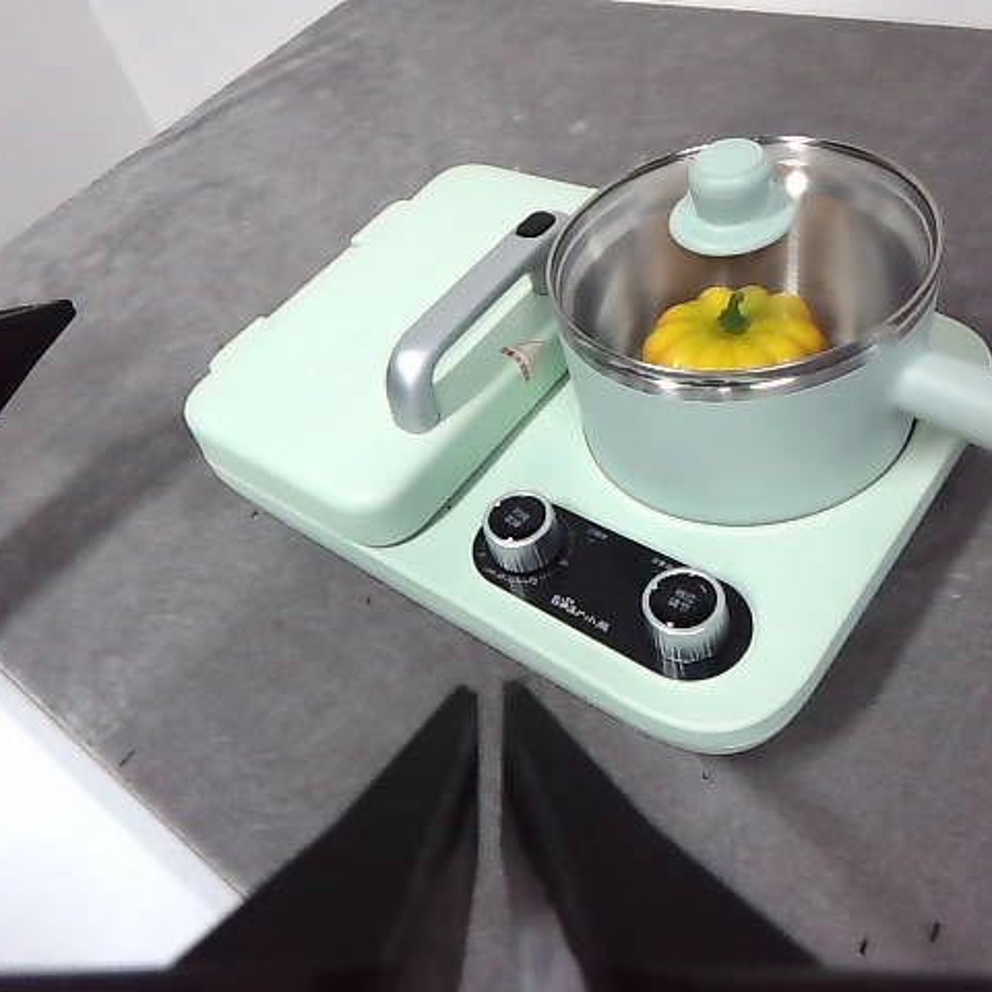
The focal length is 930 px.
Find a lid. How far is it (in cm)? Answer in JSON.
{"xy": [811, 218], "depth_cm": 40.9}
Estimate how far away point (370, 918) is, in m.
0.072
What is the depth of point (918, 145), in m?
0.639
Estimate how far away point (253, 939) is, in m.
0.069
